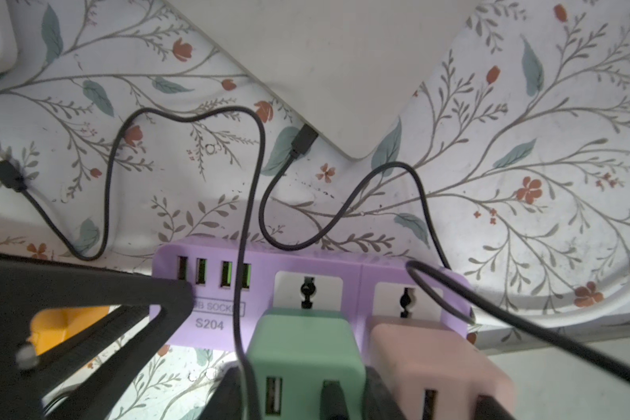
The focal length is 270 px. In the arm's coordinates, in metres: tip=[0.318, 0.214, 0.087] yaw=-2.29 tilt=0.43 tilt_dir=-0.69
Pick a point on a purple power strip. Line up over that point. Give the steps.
Purple power strip: pixel (353, 268)
Where the gripper would land: (303, 385)
Gap right in the image ~ 0.024 m
Gap up in the image ~ 0.034 m
Image right, in the arm's axes = (cos(yaw), sin(yaw)) = (cos(-2.29), sin(-2.29)) = (-0.659, -0.752)
Image up, in the arm's axes = (-sin(yaw), cos(yaw)) = (0.752, -0.659)
Move = gap right * image right + gap up * image up = 0.024 * (-0.659, -0.752) + 0.034 * (0.752, -0.659) = (0.010, -0.040) m
Target = tip + move = (0.318, 0.214) + (0.010, -0.040) = (0.328, 0.174) m
Distance to move = sqrt(0.010**2 + (-0.040)**2) = 0.041 m
Lined up before the move (within 0.02 m)? 0.041 >= 0.02, so no
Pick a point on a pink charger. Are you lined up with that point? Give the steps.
Pink charger: pixel (436, 370)
Where the gripper would land: (303, 385)
Gap right in the image ~ 0.046 m
Gap up in the image ~ 0.006 m
Image right, in the arm's axes = (cos(yaw), sin(yaw)) = (cos(-2.29), sin(-2.29)) = (-0.659, -0.752)
Image up, in the arm's axes = (-sin(yaw), cos(yaw)) = (0.752, -0.659)
Move = gap right * image right + gap up * image up = 0.046 * (-0.659, -0.752) + 0.006 * (0.752, -0.659) = (-0.026, -0.039) m
Target = tip + move = (0.318, 0.214) + (-0.026, -0.039) = (0.292, 0.175) m
Distance to move = sqrt((-0.026)**2 + (-0.039)**2) = 0.047 m
Lined up (within 0.02 m)? 0.047 >= 0.02, so no
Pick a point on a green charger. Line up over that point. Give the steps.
Green charger: pixel (303, 351)
Where the gripper would land: (303, 385)
Gap right in the image ~ 0.000 m
Gap up in the image ~ 0.014 m
Image right, in the arm's axes = (cos(yaw), sin(yaw)) = (cos(-2.29), sin(-2.29)) = (-0.659, -0.752)
Image up, in the arm's axes = (-sin(yaw), cos(yaw)) = (0.752, -0.659)
Move = gap right * image right + gap up * image up = 0.000 * (-0.659, -0.752) + 0.014 * (0.752, -0.659) = (0.011, -0.009) m
Target = tip + move = (0.318, 0.214) + (0.011, -0.009) = (0.329, 0.205) m
Distance to move = sqrt(0.011**2 + (-0.009)**2) = 0.014 m
Lined up before the move (within 0.02 m)? 0.014 < 0.02, so yes
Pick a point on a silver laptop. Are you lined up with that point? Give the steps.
Silver laptop: pixel (336, 61)
Where the gripper would land: (303, 385)
Gap right in the image ~ 0.016 m
Gap up in the image ~ 0.138 m
Image right, in the arm's axes = (cos(yaw), sin(yaw)) = (cos(-2.29), sin(-2.29)) = (-0.659, -0.752)
Image up, in the arm's axes = (-sin(yaw), cos(yaw)) = (0.752, -0.659)
Move = gap right * image right + gap up * image up = 0.016 * (-0.659, -0.752) + 0.138 * (0.752, -0.659) = (0.093, -0.103) m
Target = tip + move = (0.318, 0.214) + (0.093, -0.103) = (0.411, 0.111) m
Distance to move = sqrt(0.093**2 + (-0.103)**2) = 0.139 m
Lined up (within 0.02 m)? 0.139 >= 0.02, so no
